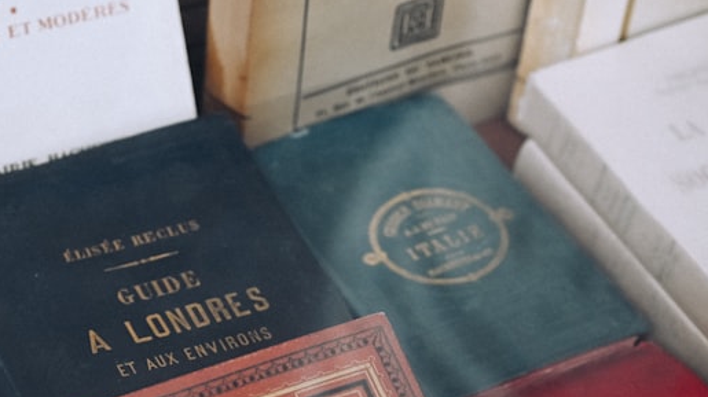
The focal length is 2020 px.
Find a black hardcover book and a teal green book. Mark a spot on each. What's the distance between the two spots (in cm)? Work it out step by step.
Black hardcover book: at (102, 289), depth ~ 60.5 cm
Teal green book: at (443, 246), depth ~ 66.4 cm
Gap in the image plane ~ 10.8 cm
Depth gap = 66.4 - 60.5 = 5.9 cm
Distance = sqrt(gap in the image plane**2 + depth gap**2) = sqrt(10.8**2 + 5.9**2) = 12.3 cm
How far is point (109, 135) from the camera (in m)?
0.659
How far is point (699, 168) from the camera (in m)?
0.670
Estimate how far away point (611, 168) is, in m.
0.670
